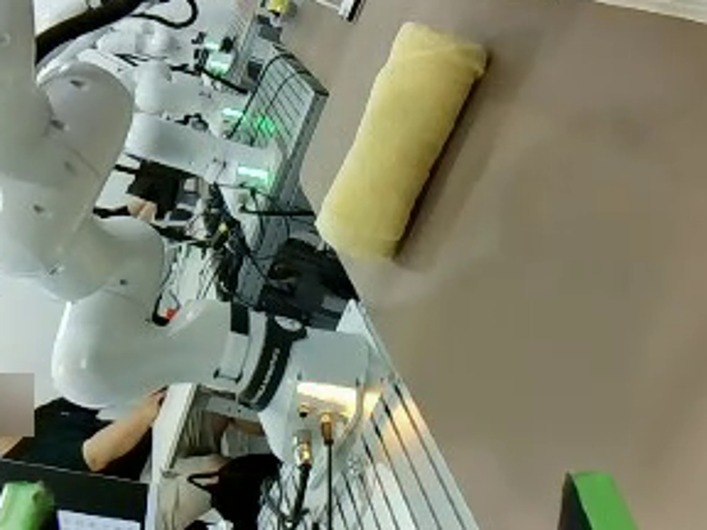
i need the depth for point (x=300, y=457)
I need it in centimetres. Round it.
114 centimetres from the camera.
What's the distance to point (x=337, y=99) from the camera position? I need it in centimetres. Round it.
Close to 120 centimetres.
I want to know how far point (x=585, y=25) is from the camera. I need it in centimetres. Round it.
61 centimetres from the camera.
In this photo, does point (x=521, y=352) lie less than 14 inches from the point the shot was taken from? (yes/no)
no
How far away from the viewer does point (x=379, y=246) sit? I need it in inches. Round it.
It's 31 inches away.
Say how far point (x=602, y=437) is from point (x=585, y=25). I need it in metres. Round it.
The distance is about 0.31 metres.
